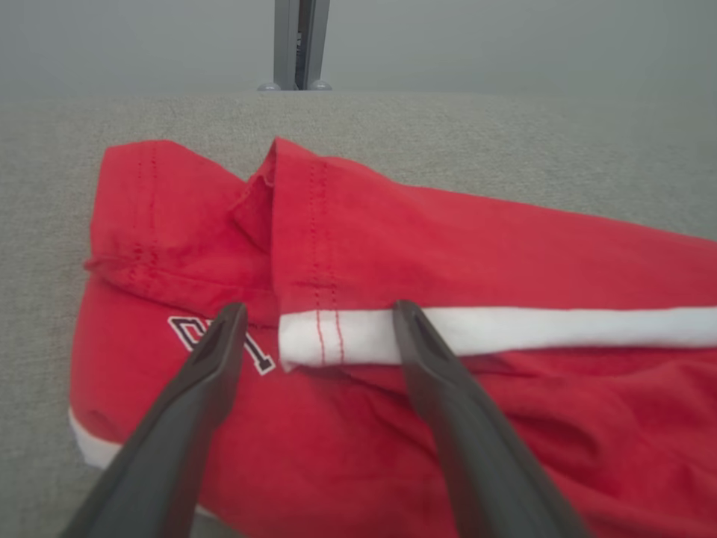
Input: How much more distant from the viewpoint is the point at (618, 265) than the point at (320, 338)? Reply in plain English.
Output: The additional distance from the camera to the point at (618, 265), beyond the point at (320, 338), is 4 cm.
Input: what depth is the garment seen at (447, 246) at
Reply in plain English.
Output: The z-distance from the camera to the garment seen at (447, 246) is 13 cm.
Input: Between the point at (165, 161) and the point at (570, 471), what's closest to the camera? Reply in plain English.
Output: Between the point at (165, 161) and the point at (570, 471), the one closer to the camera is the point at (570, 471).
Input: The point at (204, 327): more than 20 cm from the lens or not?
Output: No
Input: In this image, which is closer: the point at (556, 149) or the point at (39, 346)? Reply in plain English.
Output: Depth-wise, of the point at (556, 149) and the point at (39, 346), the nearer is the point at (39, 346).
